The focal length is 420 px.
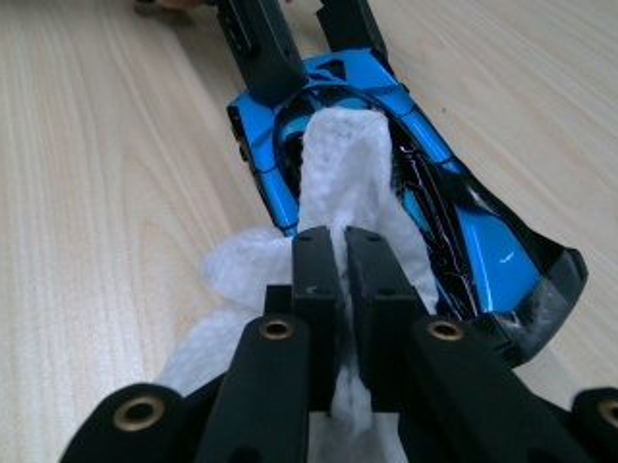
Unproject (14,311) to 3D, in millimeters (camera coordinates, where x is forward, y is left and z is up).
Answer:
(131, 95, -26)

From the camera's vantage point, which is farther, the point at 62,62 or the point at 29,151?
the point at 62,62

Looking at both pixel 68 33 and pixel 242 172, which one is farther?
pixel 68 33

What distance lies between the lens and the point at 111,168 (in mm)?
171

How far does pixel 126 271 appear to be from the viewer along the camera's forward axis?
14.3 cm

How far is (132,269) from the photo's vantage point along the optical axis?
0.14 m

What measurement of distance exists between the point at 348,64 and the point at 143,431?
0.17m

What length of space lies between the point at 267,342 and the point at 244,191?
11.3 cm

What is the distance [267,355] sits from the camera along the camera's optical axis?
0.06 m

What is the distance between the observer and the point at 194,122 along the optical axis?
0.19m

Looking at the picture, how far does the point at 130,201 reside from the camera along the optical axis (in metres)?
0.16

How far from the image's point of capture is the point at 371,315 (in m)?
0.07

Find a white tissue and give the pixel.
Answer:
(338, 174)

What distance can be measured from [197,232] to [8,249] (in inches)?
2.61

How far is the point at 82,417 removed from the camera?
115 millimetres

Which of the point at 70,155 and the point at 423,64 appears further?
the point at 423,64

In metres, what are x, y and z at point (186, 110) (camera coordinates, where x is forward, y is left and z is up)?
(0.197, 0.058, 0.057)

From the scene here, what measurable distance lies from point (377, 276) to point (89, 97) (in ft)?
0.60
